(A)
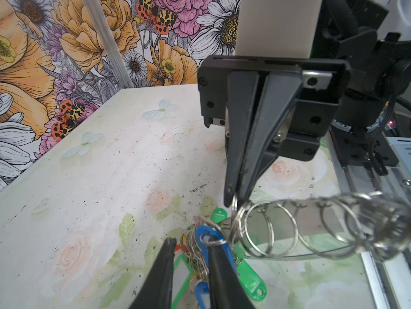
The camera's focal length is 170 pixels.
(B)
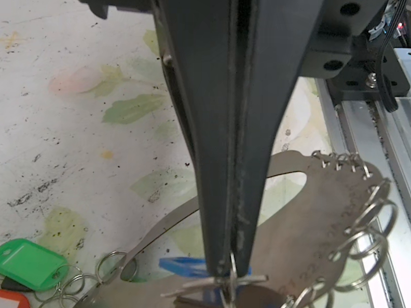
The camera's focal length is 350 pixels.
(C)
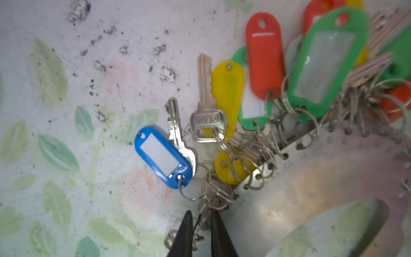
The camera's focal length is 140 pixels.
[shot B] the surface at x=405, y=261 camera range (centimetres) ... 20.8
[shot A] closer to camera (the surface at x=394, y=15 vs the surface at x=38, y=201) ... surface at x=394, y=15
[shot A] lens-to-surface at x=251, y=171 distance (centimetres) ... 9.1
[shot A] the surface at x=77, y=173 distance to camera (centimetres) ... 39.1
